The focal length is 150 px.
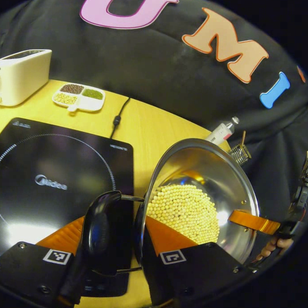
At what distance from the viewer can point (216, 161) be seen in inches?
9.00

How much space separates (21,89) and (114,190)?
14.70 inches

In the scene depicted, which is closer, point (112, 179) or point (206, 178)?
point (112, 179)

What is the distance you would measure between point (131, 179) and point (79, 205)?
0.328 ft

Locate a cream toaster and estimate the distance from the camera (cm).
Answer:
(18,76), 17.1 cm

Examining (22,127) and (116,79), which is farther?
(116,79)

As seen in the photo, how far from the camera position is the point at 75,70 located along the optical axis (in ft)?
1.20

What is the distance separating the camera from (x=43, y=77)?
291 millimetres

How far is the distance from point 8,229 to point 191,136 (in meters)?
0.61

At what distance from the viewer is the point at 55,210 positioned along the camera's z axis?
0.14 metres

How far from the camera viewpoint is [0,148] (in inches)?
5.00

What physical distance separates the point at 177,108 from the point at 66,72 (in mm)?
462

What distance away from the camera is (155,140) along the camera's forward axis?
414 millimetres

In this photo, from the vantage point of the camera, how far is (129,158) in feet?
0.85

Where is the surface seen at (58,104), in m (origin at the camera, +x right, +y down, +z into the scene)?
(-0.254, -0.161, 0.308)

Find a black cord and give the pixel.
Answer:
(119, 119)

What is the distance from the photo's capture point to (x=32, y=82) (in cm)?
24.2

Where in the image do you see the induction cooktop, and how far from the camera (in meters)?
(44, 188), 0.143 meters

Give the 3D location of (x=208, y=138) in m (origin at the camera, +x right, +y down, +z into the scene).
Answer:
(0.221, -0.069, 0.540)
